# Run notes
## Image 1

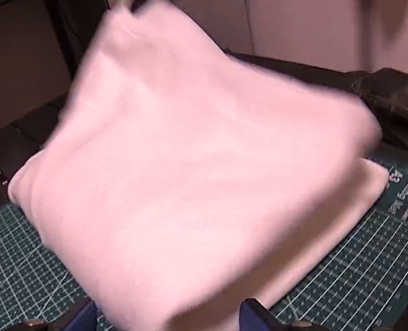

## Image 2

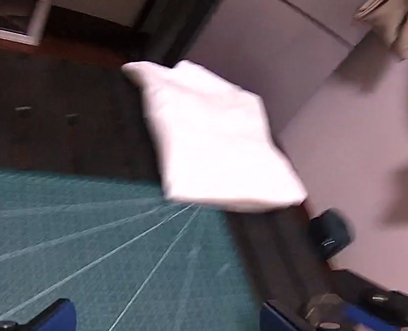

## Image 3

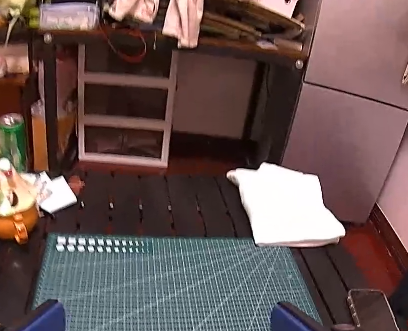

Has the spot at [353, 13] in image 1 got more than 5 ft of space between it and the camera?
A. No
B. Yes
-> A. No
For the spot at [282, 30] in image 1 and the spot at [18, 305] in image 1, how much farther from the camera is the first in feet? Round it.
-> 4 ft.
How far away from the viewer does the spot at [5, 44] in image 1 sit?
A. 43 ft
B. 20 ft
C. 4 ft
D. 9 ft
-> C. 4 ft
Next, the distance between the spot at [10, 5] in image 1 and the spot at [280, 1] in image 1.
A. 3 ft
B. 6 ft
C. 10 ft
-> A. 3 ft
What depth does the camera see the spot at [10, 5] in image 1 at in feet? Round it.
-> 4 ft.
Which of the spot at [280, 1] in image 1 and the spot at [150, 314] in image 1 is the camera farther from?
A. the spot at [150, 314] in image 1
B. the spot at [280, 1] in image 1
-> B. the spot at [280, 1] in image 1
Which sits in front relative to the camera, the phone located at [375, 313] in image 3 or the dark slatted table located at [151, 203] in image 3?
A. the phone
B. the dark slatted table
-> A. the phone
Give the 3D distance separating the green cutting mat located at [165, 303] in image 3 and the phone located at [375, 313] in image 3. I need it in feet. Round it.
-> 1 ft.
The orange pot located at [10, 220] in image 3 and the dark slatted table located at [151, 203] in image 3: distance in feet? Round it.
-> 1 ft.
